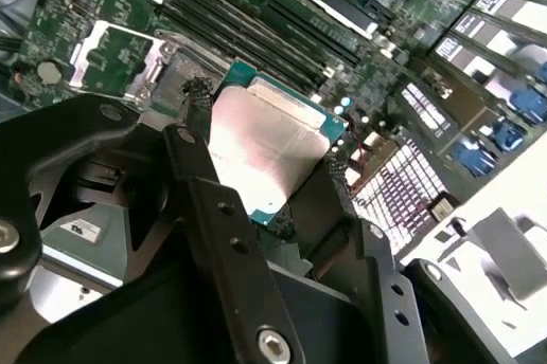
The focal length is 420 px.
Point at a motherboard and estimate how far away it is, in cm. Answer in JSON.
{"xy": [328, 4], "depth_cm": 25.6}
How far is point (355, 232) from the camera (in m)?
0.116
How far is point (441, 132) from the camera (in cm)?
26.9
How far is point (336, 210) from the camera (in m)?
0.130
